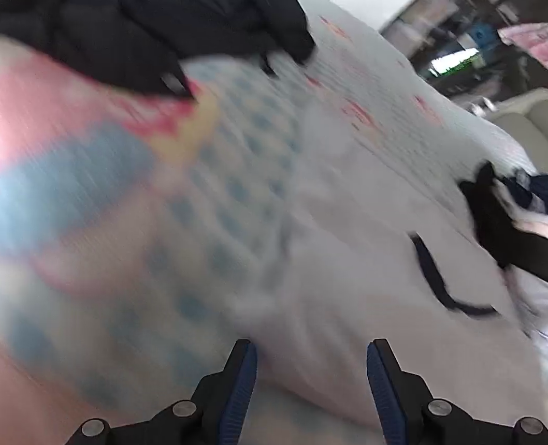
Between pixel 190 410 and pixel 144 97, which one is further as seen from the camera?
pixel 144 97

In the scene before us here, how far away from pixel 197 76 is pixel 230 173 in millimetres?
96

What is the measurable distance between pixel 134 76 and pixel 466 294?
34.1cm

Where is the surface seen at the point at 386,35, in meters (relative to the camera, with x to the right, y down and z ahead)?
(0.653, -1.205, 1.673)

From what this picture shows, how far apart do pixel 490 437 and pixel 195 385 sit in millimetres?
99

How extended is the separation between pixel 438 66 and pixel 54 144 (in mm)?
2292

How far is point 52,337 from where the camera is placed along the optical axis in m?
0.076

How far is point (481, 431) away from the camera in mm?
56

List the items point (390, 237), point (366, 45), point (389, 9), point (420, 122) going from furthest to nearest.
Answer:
point (389, 9)
point (366, 45)
point (420, 122)
point (390, 237)

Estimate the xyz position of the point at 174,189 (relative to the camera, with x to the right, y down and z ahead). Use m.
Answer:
(-0.042, -0.015, 0.129)

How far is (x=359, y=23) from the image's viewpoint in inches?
40.53

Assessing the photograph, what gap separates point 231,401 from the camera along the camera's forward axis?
0.247 feet

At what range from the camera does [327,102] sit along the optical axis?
38.7cm

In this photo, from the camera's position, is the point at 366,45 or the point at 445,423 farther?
the point at 366,45

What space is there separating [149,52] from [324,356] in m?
0.211

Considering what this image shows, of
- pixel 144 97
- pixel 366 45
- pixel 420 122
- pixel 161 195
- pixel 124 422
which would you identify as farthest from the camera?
pixel 366 45

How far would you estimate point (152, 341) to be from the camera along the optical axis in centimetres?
9.8

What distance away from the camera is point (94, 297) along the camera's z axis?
8.6 cm

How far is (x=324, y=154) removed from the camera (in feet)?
0.883

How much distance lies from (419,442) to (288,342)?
0.076 meters

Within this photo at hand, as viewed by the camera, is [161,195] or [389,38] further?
[389,38]

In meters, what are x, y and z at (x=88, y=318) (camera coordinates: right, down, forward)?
(-0.058, 0.027, 0.083)

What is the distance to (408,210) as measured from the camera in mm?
312
